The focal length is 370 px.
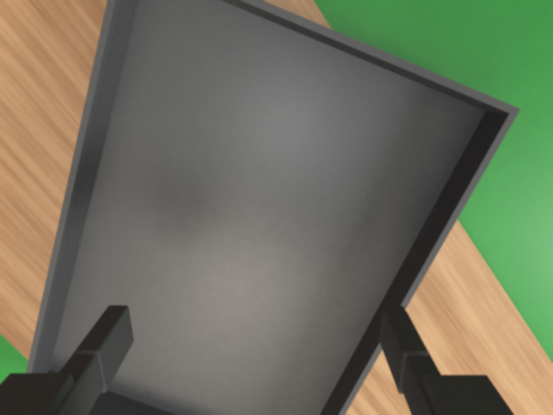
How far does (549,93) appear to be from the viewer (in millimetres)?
175

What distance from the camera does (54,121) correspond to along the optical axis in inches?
7.50

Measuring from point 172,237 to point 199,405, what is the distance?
0.113 metres

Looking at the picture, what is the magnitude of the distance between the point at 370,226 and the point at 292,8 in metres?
0.111

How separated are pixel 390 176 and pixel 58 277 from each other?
17.9 cm

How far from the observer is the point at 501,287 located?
20.2 cm

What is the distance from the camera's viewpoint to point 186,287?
211mm

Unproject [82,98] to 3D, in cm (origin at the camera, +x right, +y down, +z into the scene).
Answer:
(-9.7, -5.4, 18.6)

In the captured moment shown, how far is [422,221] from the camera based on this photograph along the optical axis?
0.191m

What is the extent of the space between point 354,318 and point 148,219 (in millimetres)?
127

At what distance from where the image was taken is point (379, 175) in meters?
0.186

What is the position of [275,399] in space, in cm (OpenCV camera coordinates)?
(-0.1, 11.8, 23.0)

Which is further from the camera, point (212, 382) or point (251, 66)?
point (212, 382)

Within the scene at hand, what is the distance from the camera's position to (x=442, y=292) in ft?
0.674

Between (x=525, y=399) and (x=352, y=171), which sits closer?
(x=352, y=171)

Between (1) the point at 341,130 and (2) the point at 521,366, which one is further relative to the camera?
(2) the point at 521,366

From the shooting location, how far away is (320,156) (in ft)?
0.606
